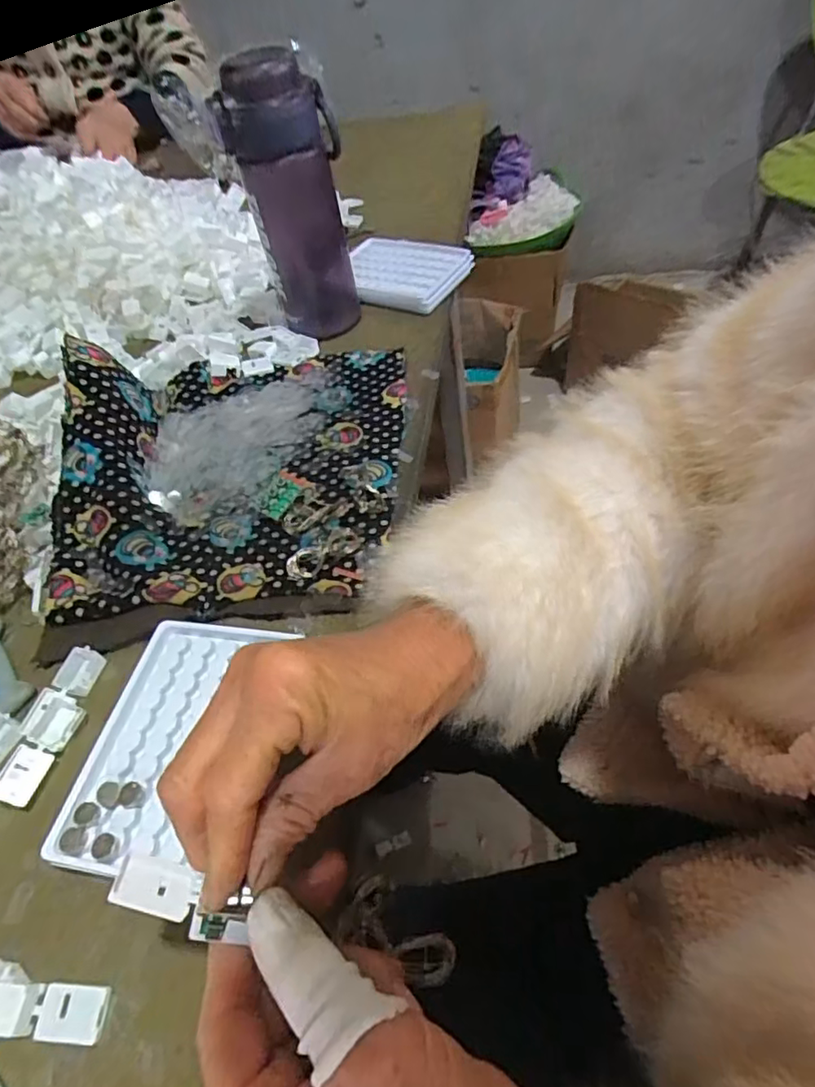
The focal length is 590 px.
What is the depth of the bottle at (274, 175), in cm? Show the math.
Endpoints: (249, 50), (350, 330)
Real size: about 25.2 cm
Size in the image = sqrt((350 - 249)^2 + (330 - 50)^2) = 298 px
Distance = focal length * real size / size in the image = 590 * 25.2 / 298 = 49.9 cm
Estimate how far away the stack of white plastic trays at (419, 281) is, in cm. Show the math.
Endpoints: (349, 254), (473, 268)
Real size: about 12.7 cm
Size in the image = sqrt((473 - 349)^2 + (268 - 254)^2) = 125 px
Distance = focal length * real size / size in the image = 590 * 12.7 / 125 = 59.9 cm
